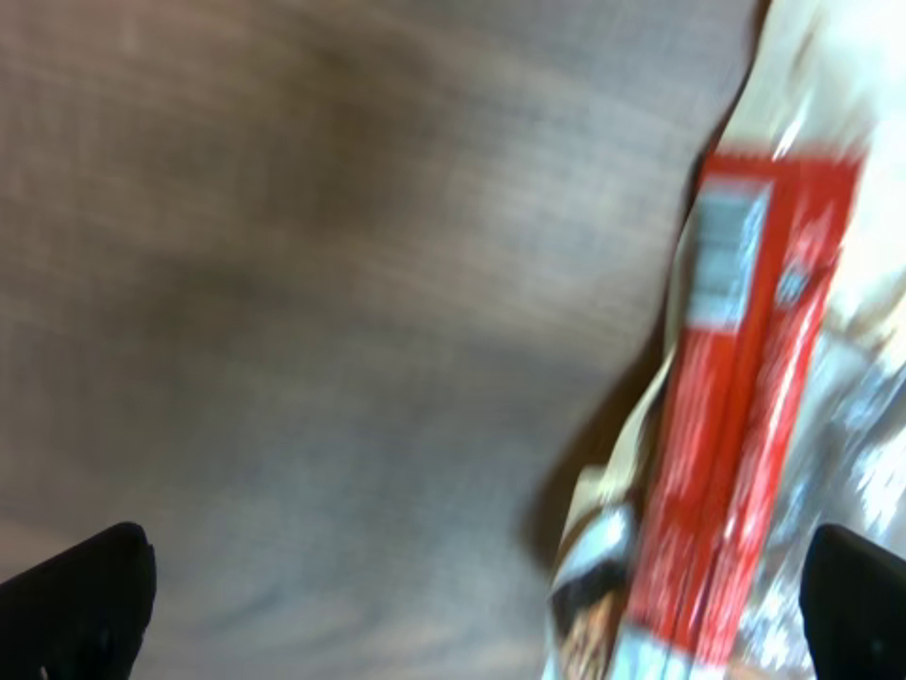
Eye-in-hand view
Aiming the tool tip at the small barcode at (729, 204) without moving forward requires 2.5 inches to the right and 1.5 inches up.
The approach depth from the fingertips to the small barcode is about 2.9 inches.
